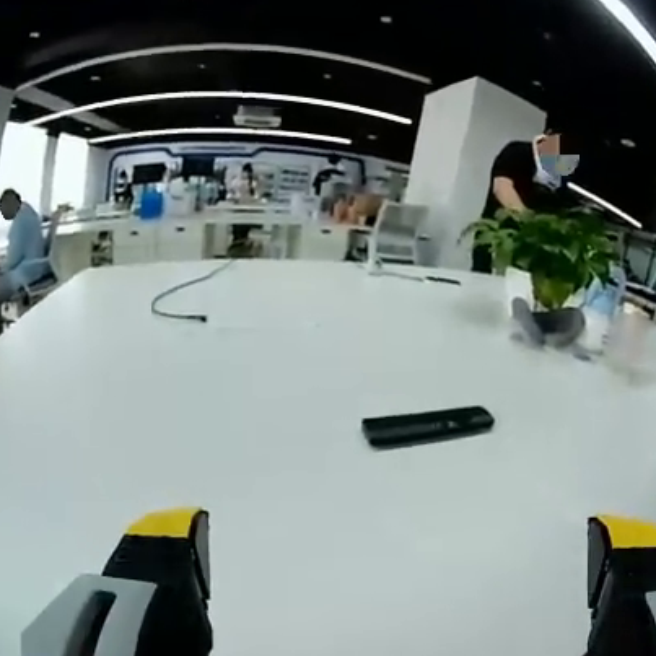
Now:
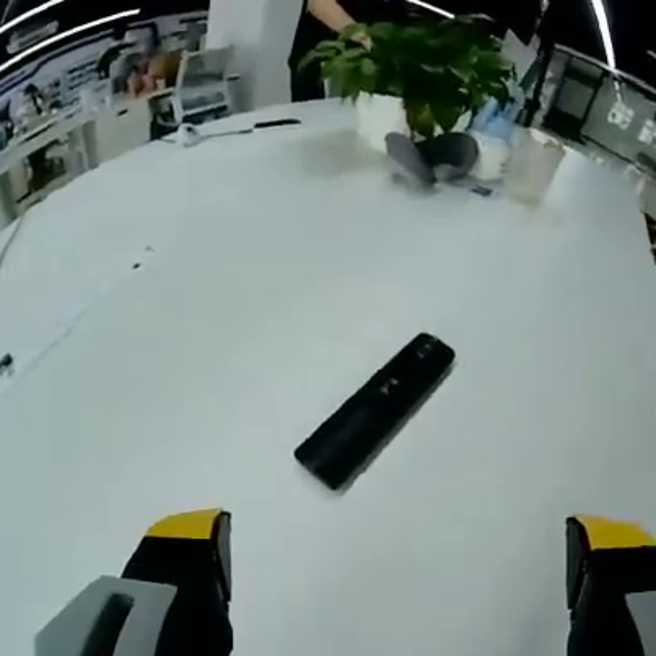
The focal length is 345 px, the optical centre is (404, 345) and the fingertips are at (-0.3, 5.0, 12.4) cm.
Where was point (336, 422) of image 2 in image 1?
[397, 421]
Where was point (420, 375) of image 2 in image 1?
[465, 422]
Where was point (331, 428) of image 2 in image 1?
[392, 422]
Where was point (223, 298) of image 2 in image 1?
[361, 357]
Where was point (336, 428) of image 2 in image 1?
[396, 424]
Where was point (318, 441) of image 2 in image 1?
[381, 424]
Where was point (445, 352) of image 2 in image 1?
[489, 419]
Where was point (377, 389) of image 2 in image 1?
[433, 420]
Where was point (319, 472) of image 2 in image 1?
[372, 440]
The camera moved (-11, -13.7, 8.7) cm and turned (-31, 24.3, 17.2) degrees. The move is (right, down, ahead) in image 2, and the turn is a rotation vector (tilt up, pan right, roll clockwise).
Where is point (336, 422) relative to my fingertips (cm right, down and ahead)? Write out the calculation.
Same point in image 1: (397, 421)
Lens distortion: small
Without the rotation = (397, 421) rotated by (31, -24.3, -17.2) degrees = (232, 251)
Shift in y = 251 − 422 = -171 px
Pixels from centre = 251 − 345 = -94 px
Depth = (focal length × move down − pixels from centre × move ahead) ÷ shift = (345 × (-13.7) − (-94) × 8.7) ÷ (-171) = (-4726.5 − (-817.8)) ÷ (-171) = -3908.7 ÷ (-171) = 22.9 cm
Right of the camera ≈ -4.7 cm
Down from the camera ≈ 5.3 cm
From the fingertips = (right, down, depth) − fingertips = (-4.7, 5.3, 22.9) − (-0.3, 5.0, 12.4) = (-4.4, 0.3, 10.5) cm
Would the fingertips close on that exact spot? no
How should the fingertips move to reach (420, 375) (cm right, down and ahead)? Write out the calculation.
Same point in image 1: (465, 422)
Lens distortion: small
Without the rotation = (465, 422) rotated by (31, -24.3, -17.2) degrees = (305, 230)
Shift in y = 230 − 375 = -145 px
Pixels from centre = 230 − 345 = -115 px
Depth = (focal length × move down − pixels from centre × move ahead) ÷ shift = (345 × (-13.7) − (-115) × 8.7) ÷ (-145) = (-4726.5 − (-1000.5)) ÷ (-145) = -3726 ÷ (-145) = 25.7 cm
Right of the camera = (x − centre x) × depth ÷ focal length = (420 − 404) × 25.7 ÷ 345 = 1.2 cm
Down from the camera = (y − centre y) × depth ÷ focal length = (375 − 345) × 25.7 ÷ 345 = 2.2 cm
From the fingertips = (right, down, depth) − fingertips = (1.2, 2.2, 25.7) − (-0.3, 5.0, 12.4) = (1.5, -2.8, 13.3) cm
Would the fingertips close on that exact spot? no
